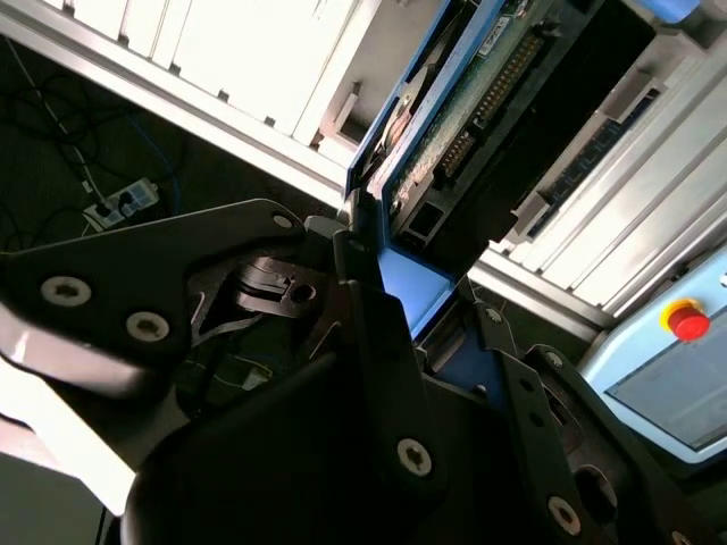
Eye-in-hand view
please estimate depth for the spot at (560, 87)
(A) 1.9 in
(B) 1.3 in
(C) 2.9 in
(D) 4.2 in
(D) 4.2 in
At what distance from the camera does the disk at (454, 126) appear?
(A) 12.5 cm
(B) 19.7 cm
(A) 12.5 cm
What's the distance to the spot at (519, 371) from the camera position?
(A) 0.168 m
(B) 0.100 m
(B) 0.100 m
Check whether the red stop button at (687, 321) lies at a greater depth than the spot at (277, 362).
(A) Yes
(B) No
(B) No
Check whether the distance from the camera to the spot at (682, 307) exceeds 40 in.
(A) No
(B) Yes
(A) No
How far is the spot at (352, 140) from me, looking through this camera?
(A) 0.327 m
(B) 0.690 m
(A) 0.327 m
